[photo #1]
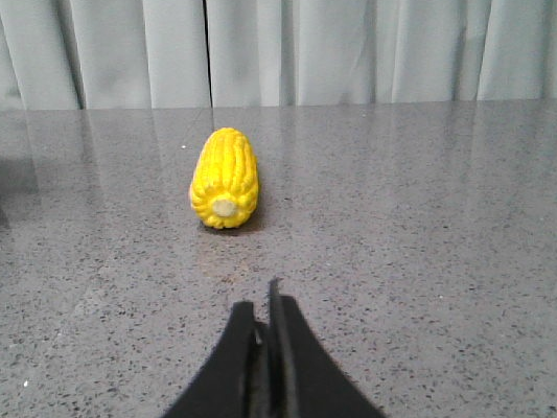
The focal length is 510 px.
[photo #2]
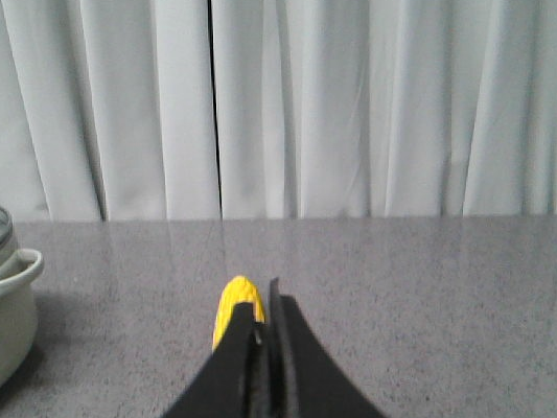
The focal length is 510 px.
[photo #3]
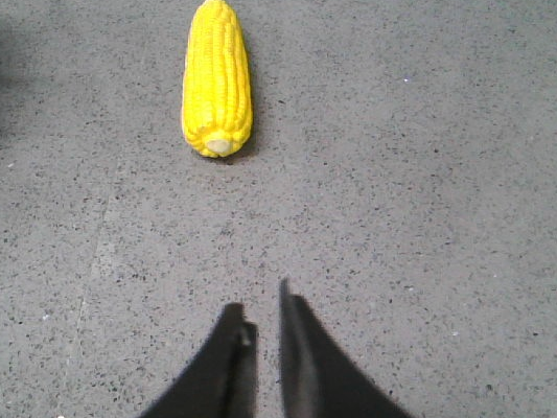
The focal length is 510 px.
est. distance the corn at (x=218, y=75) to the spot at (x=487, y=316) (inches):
9
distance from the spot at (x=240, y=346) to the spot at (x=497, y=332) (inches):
9
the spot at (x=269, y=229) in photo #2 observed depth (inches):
32
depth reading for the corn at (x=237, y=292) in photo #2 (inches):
22
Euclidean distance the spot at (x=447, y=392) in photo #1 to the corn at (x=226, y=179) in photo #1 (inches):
8
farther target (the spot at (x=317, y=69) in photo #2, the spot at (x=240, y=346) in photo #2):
spot at (x=317, y=69) in photo #2
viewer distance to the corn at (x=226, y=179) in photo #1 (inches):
14
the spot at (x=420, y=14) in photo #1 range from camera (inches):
28
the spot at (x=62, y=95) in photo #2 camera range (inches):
30
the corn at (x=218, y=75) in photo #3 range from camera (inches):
15
